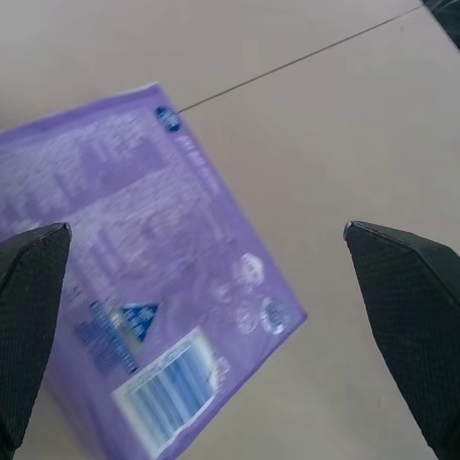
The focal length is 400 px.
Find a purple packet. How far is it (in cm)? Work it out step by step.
Pixel: (177, 306)
Edges: (32, 123), (215, 412)
Size in the image = √((215 − 32)² + (412 − 123)²) = 342 px
Physical size ≈ 11.3 cm
Depth = focal length × physical size ÷ size in the image = 400 × 11.3 ÷ 342 = 13.2 cm
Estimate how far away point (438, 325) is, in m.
0.067
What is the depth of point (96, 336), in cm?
11.8
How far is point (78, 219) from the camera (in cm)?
12.9
